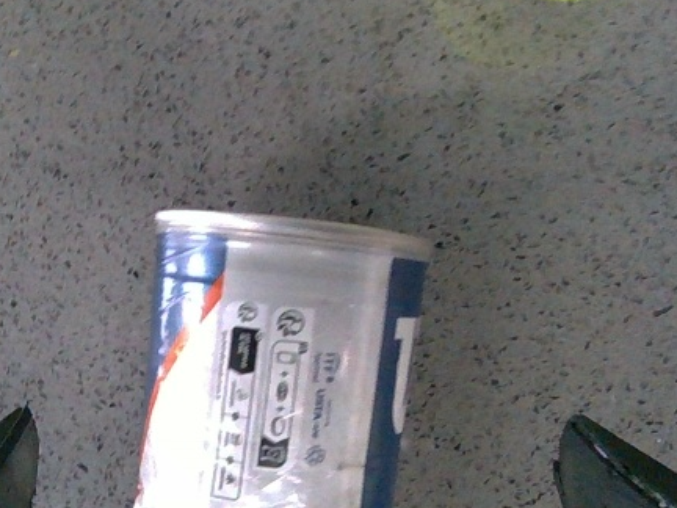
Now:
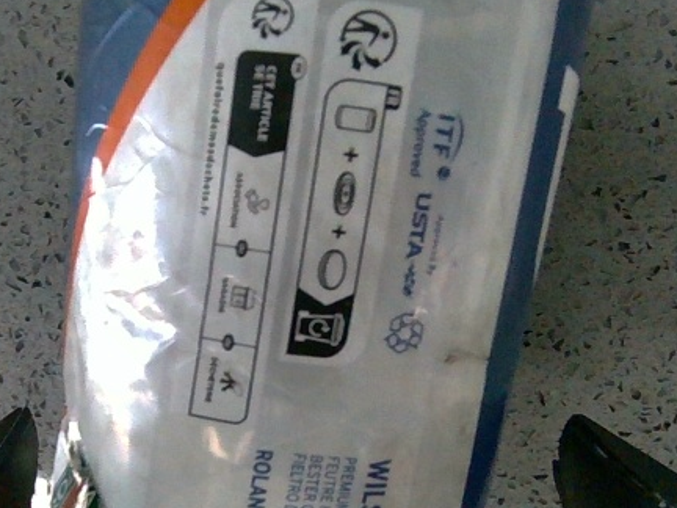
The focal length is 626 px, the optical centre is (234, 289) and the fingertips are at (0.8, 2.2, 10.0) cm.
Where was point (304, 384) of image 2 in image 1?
[266, 480]
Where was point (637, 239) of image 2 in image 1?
[503, 377]
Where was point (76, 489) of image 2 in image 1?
out of view
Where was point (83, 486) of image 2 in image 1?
out of view
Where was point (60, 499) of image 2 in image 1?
out of view
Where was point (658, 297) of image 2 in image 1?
[519, 414]
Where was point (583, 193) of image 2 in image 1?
[466, 348]
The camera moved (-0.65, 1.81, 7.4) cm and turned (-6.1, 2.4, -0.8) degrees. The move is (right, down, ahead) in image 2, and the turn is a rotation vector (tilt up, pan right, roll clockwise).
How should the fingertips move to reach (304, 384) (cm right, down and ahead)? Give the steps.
In image 1: (266, 480)
Lens distortion: small
Without the rotation = (266, 480) rotated by (6.1, -2.4, 0.8) degrees = (237, 409)
Parallax in x = 237 − 304 = -67 px
Pixels from centre = 237 − 234 = 3 px
Depth = (focal length × move right − pixels from centre × move ahead) ÷ parallax = (626 × (-0.65) − 3 × 7.4) ÷ (-67) = (-406.9 − 22.2) ÷ (-67) = -429.1 ÷ (-67) = 6.4 cm
Right of the camera = (x − centre x) × depth ÷ focal length = (304 − 234) × 6.4 ÷ 626 = 0.7 cm
Down from the camera = (y − centre y) × depth ÷ focal length = (384 − 289) × 6.4 ÷ 626 = 1.0 cm
From the fingertips = (right, down, depth) − fingertips = (0.7, 1.0, 6.4) − (0.8, 2.2, 10.0) = (-0.1, -1.2, -3.6) cm
Between the fingers? no
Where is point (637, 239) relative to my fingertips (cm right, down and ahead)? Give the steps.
In image 1: (503, 377)
Lens distortion: small
Without the rotation = (503, 377) rotated by (6.1, -2.4, 0.8) degrees = (469, 312)
Parallax in x = 469 − 637 = -168 px
Pixels from centre = 469 − 234 = 235 px
Depth = (focal length × move right − pixels from centre × move ahead) ÷ parallax = (626 × (-0.65) − 235 × 7.4) ÷ (-168) = (-406.9 − 1739) ÷ (-168) = -2145.9 ÷ (-168) = 12.8 cm
Right of the camera = (x − centre x) × depth ÷ focal length = (637 − 234) × 12.8 ÷ 626 = 8.2 cm
Down from the camera = (y − centre y) × depth ÷ focal length = (239 − 289) × 12.8 ÷ 626 = -1.0 cm
From the fingertips = (right, down, depth) − fingertips = (8.2, -1.0, 12.8) − (0.8, 2.2, 10.0) = (7.4, -3.2, 2.8) cm
Between the fingers? no
